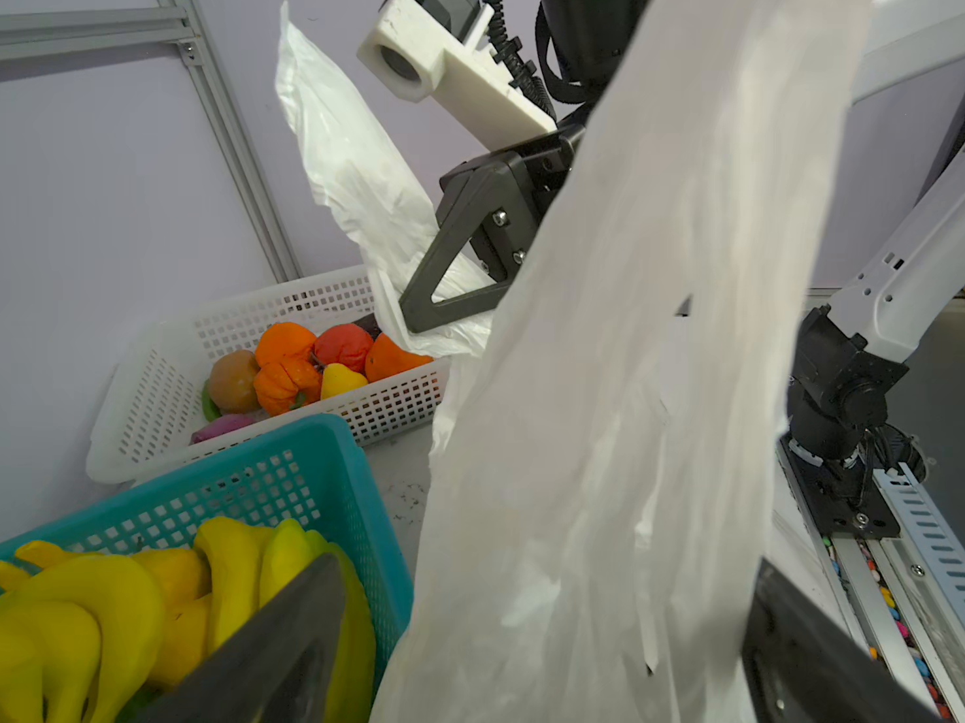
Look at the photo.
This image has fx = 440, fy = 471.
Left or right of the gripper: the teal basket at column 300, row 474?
left
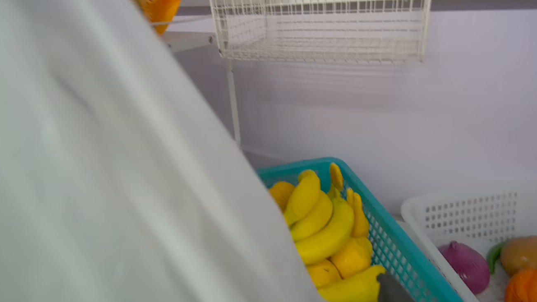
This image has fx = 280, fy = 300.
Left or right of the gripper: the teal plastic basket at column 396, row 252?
right
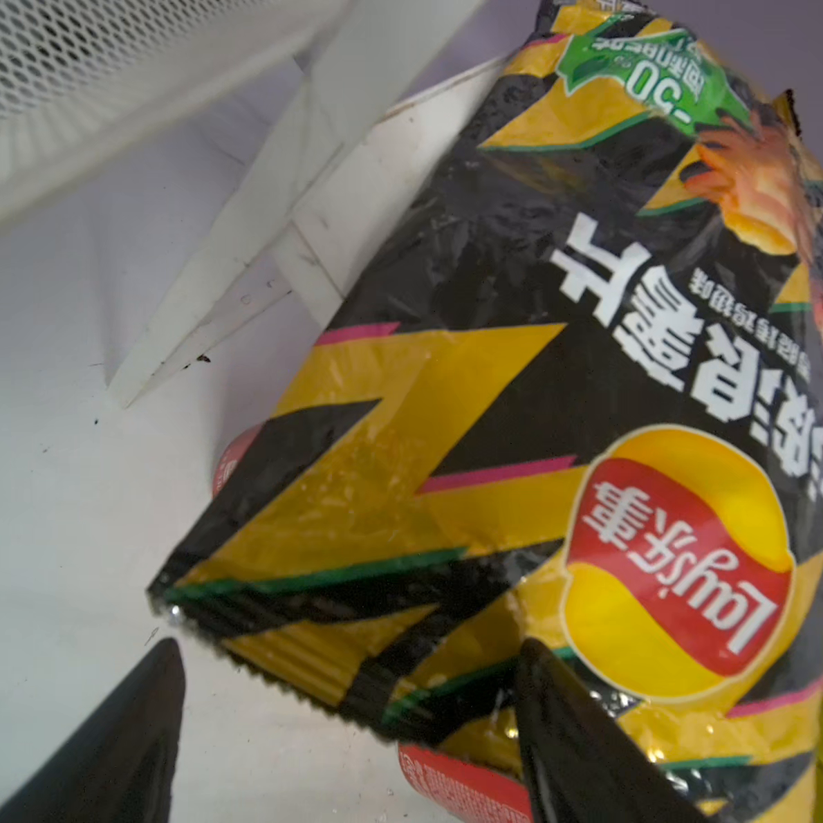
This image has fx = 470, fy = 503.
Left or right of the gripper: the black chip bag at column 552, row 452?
right
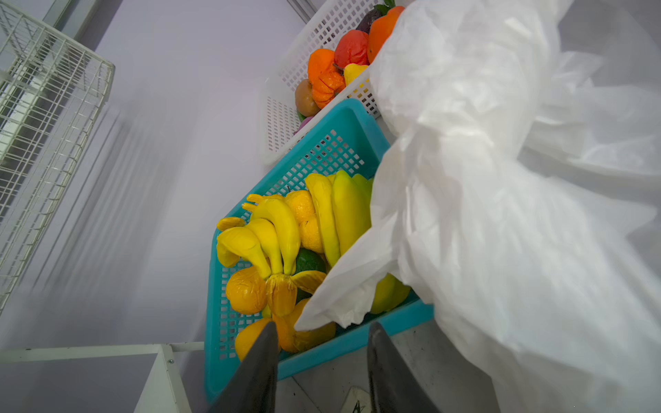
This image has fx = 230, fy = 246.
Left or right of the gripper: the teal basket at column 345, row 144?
right
